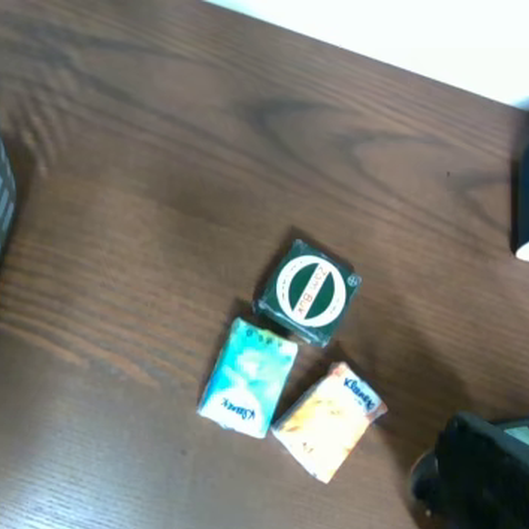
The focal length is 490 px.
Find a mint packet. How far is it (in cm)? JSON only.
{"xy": [257, 356], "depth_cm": 35.5}
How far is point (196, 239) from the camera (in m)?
0.405
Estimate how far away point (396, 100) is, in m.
0.457
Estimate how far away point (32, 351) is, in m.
0.371
